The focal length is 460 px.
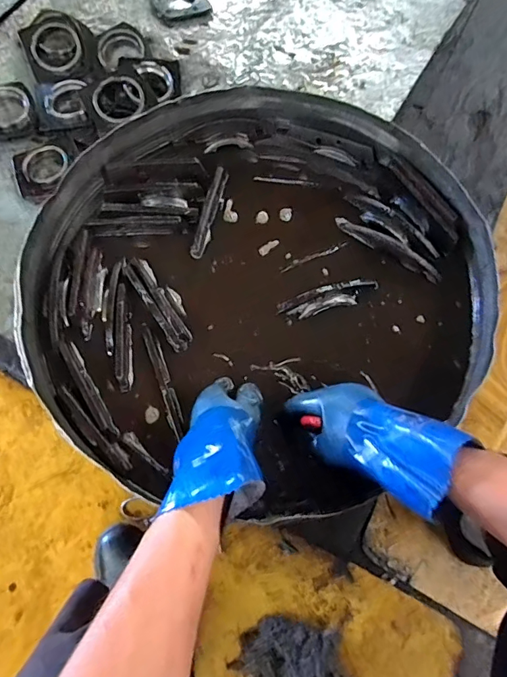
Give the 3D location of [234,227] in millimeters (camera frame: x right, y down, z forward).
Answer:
(-28, -157, 653)

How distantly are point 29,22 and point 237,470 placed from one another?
133.1cm

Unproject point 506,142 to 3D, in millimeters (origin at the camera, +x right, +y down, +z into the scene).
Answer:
(638, -495, 1156)

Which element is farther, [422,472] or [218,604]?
[218,604]

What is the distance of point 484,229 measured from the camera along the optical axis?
22.99 inches

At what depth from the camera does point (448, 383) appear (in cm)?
56.9

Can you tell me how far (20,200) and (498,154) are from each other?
3.757ft

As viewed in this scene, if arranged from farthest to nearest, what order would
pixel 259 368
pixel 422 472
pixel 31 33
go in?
1. pixel 31 33
2. pixel 259 368
3. pixel 422 472

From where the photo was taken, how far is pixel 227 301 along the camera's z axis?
0.61m

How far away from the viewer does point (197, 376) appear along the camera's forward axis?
0.58 m

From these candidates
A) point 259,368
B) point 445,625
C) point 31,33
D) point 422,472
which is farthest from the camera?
point 31,33

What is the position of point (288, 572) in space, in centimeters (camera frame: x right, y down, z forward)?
(6.1, 41.3, 82.2)

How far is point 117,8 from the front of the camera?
1.23 m

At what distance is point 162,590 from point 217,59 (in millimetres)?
1247

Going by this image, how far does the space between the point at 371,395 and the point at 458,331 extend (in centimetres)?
19.3

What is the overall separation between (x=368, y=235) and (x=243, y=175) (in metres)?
0.21

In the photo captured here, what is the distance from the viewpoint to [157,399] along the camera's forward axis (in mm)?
569

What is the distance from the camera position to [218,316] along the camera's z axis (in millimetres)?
610

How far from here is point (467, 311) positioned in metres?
0.61

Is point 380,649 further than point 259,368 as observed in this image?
Yes

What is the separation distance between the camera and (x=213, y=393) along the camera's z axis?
0.53 m

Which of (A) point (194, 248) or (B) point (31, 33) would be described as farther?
(B) point (31, 33)

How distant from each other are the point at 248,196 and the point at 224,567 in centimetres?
63.5
